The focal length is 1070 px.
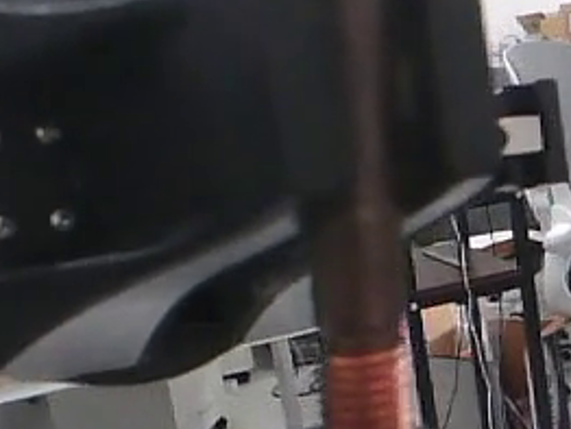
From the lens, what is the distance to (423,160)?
104 mm

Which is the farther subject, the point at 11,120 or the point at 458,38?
the point at 11,120

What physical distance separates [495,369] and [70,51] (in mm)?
2410

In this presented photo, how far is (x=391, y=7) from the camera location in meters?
0.102

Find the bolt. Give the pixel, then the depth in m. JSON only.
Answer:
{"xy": [360, 181], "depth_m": 0.100}

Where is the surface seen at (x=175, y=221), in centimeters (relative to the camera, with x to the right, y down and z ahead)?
(-1.5, 0.1, 14.7)

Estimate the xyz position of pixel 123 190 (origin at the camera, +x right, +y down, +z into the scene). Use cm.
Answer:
(-2.3, -0.3, 15.5)

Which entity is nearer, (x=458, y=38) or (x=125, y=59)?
(x=458, y=38)

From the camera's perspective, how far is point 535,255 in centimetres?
228.6

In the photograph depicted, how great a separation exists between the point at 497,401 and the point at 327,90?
97.15 inches

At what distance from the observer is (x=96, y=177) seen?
158mm

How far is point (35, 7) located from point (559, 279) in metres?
2.402

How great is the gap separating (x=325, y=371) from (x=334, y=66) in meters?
0.030

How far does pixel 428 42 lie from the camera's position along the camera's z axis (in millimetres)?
103

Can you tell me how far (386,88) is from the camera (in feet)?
0.333

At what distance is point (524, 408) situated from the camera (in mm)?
2541

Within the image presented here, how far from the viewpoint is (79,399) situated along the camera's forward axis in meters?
3.098
